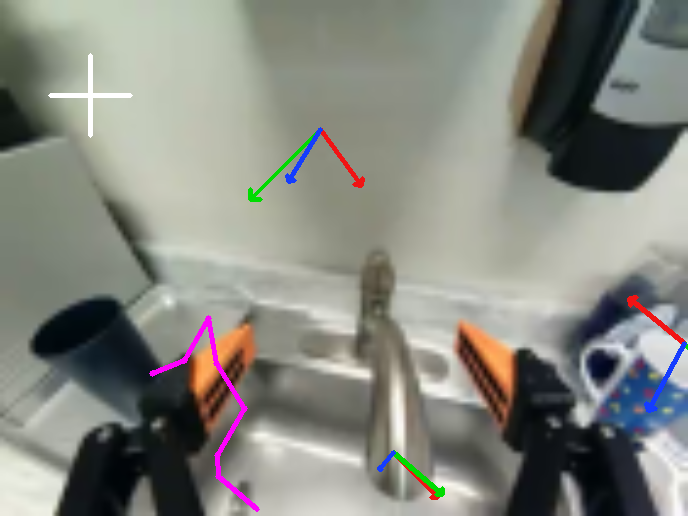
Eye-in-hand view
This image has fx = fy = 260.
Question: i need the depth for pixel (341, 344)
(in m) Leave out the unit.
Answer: 0.458

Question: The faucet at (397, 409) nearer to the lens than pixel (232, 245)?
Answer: Yes

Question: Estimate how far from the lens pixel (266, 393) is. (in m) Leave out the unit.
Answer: 0.500

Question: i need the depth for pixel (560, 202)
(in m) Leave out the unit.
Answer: 0.347

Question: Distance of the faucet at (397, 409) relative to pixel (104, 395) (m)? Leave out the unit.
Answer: 0.369

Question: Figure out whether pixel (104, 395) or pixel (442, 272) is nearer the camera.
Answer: pixel (104, 395)

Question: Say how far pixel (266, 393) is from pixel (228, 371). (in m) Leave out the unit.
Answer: 0.412

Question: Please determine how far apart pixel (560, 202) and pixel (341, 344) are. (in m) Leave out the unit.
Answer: 0.395

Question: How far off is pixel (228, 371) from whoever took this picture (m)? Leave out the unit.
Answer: 0.146

